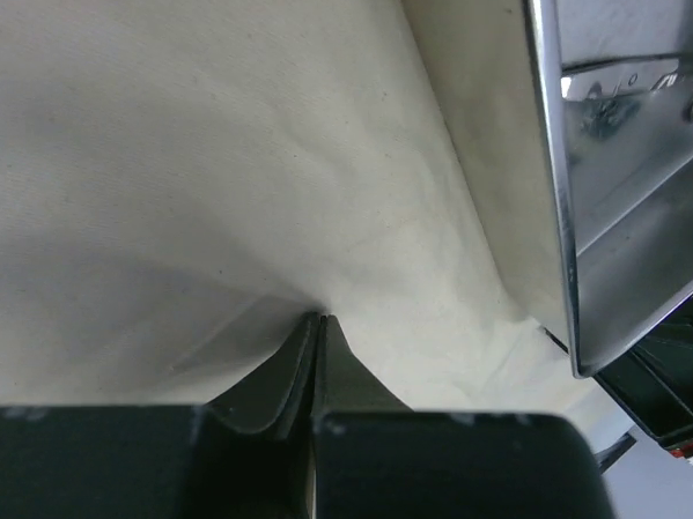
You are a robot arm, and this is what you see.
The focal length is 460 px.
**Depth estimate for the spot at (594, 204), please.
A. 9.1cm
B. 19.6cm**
B.

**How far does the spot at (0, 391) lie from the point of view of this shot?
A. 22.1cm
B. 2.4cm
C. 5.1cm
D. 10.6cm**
D.

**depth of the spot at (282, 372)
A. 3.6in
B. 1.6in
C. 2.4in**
A.

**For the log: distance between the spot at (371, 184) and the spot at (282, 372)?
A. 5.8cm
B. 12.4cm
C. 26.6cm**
A.

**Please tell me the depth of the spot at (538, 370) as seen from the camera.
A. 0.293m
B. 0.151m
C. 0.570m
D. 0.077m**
A.

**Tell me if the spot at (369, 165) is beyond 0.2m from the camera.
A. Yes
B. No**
B.

